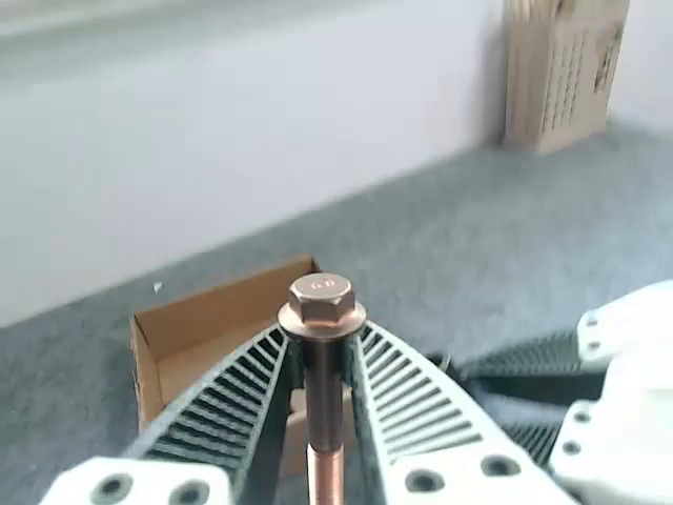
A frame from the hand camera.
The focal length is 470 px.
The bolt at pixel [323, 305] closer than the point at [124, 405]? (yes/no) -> yes
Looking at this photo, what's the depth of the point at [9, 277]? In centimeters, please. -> I'd estimate 44.4 cm.
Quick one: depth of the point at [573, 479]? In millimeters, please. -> The camera is 130 mm from the point at [573, 479].
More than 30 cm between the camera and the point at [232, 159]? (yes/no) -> yes
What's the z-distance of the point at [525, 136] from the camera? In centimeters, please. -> 63.5 cm from the camera.
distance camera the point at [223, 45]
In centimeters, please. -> The depth is 44.2 cm.
